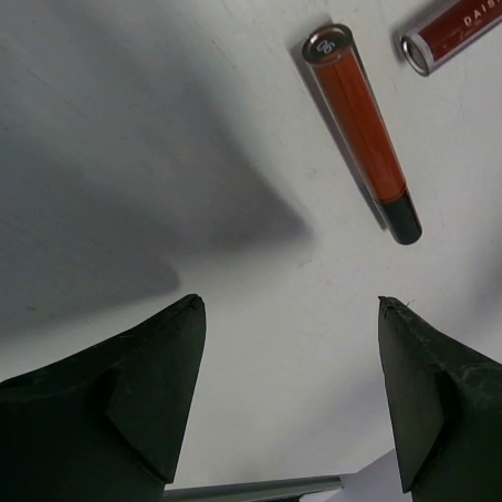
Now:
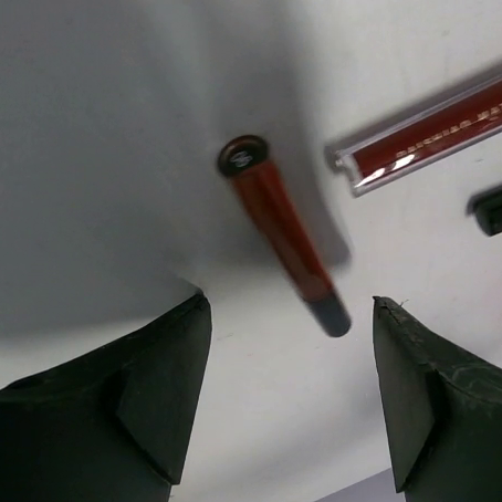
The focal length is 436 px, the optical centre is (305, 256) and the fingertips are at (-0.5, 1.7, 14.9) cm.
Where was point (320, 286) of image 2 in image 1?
[393, 187]
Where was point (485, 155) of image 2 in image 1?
out of view
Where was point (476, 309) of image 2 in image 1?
out of view
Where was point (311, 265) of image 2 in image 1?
[385, 163]
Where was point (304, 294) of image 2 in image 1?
[378, 195]
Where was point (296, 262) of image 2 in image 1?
[371, 159]
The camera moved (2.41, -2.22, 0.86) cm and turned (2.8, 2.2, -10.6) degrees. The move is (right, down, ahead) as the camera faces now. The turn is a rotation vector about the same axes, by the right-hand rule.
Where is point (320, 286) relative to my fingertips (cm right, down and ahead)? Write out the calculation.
In image 1: (393, 187)
Lens distortion: small
Corrected for the turn = (393, 187) rotated by (-2.8, -2.2, 10.6) degrees = (384, 225)
Shift in x = 384 − 320 = 64 px
Pixels from centre = 384 − 305 = 79 px
Depth = (focal length × move right − pixels from centre × move ahead) / shift = (436 × 2.41 − 79 × 0.86) / 64 = (1050.76 − 67.94) / 64 = 982.82 / 64 = 15.4 cm
Right of the camera = (x − centre x) × depth / focal length = (320 − 305) × 15.4 / 436 = 0.5 cm
Down from the camera = (y − centre y) × depth / focal length = (286 − 256) × 15.4 / 436 = 1.1 cm
Offset = (right, down, depth) − fingertips = (0.5, 1.1, 15.4) − (-0.5, 1.7, 14.9) = (1.0, -0.6, 0.5) cm
Is that point where the fingertips would close? maybe
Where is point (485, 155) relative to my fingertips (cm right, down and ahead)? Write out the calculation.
In image 1: out of view, so can't triangulate
Depth ≈ 13.8 cm
Right of the camera = (x − centre x) × depth / focal length = (485 − 305) × 13.8 / 436 = 5.7 cm
Down from the camera = (y − centre y) × depth / focal length = (155 − 256) × 13.8 / 436 = -3.2 cm
Offset = (right, down, depth) − fingertips = (5.7, -3.2, 13.8) − (-0.5, 1.7, 14.9) = (6.2, -4.9, -1.1) cm
Is that point where the fingertips would close? no
